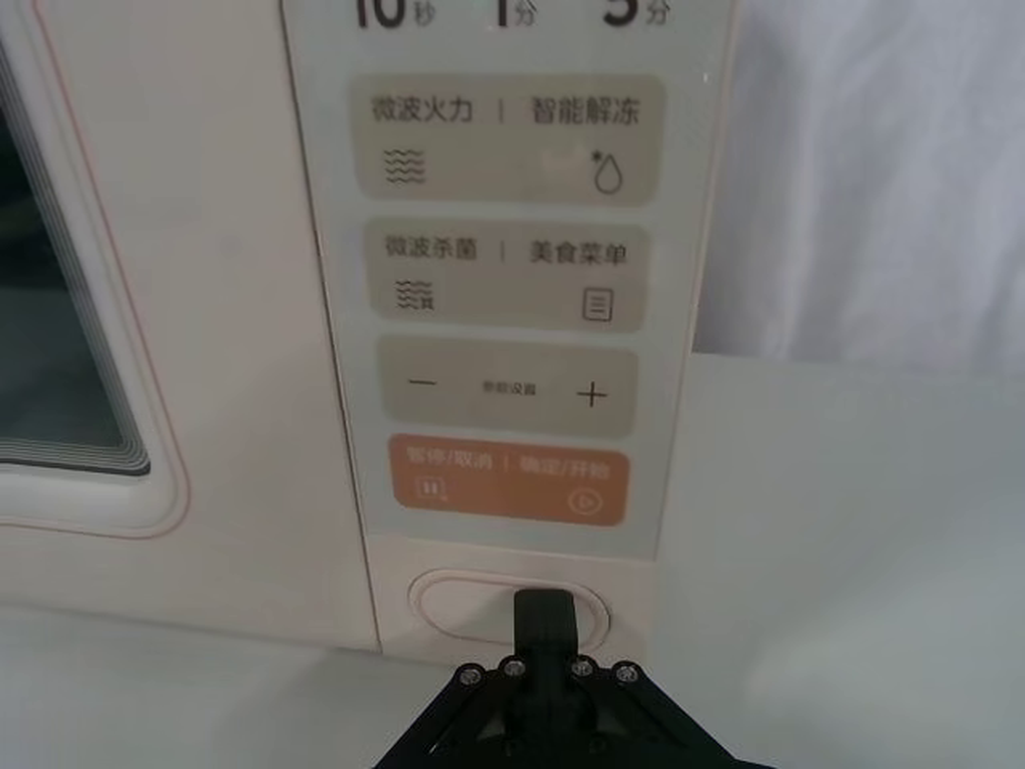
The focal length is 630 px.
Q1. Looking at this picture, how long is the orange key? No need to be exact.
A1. Roughly 0.06 metres

